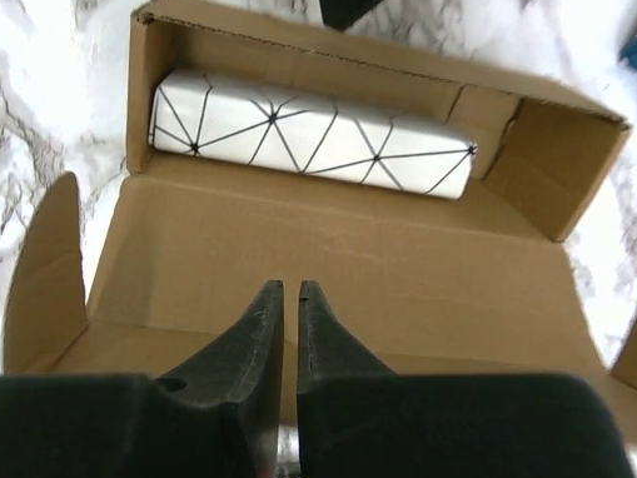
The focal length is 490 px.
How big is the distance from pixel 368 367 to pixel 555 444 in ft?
0.173

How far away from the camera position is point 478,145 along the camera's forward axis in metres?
0.304

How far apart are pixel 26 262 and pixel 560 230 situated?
24.9 centimetres

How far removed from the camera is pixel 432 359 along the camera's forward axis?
0.213 m

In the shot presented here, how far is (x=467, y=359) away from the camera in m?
0.219

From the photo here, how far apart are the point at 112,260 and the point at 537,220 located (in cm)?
22.5

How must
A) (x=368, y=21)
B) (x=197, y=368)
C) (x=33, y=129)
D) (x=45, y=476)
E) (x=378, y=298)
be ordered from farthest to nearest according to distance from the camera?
(x=368, y=21)
(x=33, y=129)
(x=378, y=298)
(x=197, y=368)
(x=45, y=476)

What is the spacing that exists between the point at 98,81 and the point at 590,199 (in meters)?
0.274

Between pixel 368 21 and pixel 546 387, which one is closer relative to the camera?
pixel 546 387

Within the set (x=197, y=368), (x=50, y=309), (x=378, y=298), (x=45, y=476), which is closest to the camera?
(x=45, y=476)

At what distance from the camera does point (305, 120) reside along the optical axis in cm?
23.5

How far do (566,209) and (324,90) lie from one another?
0.145 m

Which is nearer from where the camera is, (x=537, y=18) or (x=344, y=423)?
(x=344, y=423)

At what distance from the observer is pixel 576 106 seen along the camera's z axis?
24.0 cm

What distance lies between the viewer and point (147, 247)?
8.26 inches

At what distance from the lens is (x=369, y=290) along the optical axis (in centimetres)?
22.6

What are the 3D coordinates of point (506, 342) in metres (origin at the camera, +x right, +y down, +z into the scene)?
(0.087, 0.048, 0.228)

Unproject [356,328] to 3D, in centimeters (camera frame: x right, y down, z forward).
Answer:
(1.6, 3.9, 21.4)

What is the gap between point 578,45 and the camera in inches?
12.64

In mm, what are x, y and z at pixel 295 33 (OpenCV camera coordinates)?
(-11, -100, 236)

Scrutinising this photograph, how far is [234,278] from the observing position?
0.213m

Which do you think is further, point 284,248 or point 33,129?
point 33,129

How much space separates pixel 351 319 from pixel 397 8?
0.197 metres
